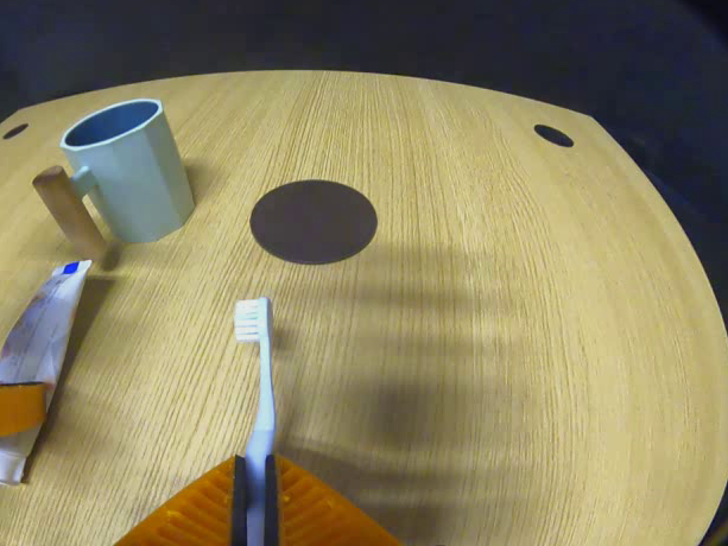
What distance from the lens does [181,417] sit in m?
0.153

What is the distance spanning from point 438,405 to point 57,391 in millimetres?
201

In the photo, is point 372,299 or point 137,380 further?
point 372,299

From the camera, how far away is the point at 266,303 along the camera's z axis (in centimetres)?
17.2

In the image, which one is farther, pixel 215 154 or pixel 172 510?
pixel 215 154

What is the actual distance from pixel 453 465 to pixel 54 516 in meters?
0.196

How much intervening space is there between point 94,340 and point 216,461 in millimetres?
109

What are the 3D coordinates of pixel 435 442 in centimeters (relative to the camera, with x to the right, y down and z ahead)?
(3.7, 8.4, 15.8)

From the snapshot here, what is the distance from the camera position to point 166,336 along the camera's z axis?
0.181 meters

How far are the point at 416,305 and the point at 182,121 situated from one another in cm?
32.8

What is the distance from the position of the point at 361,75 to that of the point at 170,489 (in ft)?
1.710

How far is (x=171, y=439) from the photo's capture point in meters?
0.144

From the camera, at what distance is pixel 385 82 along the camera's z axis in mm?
429

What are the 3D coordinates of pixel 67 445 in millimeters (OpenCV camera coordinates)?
(-142, 99, 130)

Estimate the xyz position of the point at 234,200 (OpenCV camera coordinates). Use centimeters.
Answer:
(-8.9, -6.0, 25.7)

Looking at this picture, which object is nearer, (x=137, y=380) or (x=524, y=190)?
(x=137, y=380)

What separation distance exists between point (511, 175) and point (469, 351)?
0.633 feet

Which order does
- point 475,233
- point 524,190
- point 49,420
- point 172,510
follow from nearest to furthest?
point 172,510 < point 49,420 < point 475,233 < point 524,190

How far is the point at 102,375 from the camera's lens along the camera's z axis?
6.30 inches

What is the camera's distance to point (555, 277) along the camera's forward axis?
231 millimetres

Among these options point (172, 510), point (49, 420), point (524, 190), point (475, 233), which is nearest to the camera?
point (172, 510)

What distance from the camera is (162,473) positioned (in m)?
0.132

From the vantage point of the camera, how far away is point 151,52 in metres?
0.431
